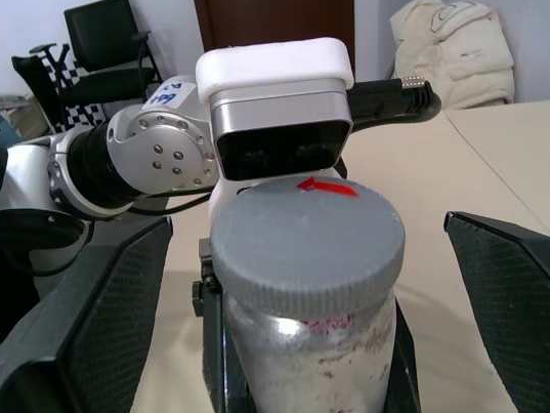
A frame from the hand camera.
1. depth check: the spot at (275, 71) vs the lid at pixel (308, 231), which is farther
the spot at (275, 71)
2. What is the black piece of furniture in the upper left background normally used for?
It is normally used for sitting on.
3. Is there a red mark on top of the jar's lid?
Yes, there is a red mark on top of the lid.
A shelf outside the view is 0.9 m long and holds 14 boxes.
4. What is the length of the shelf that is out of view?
The shelf is 0.9 m long.
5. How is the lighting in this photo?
Bright and fairly even
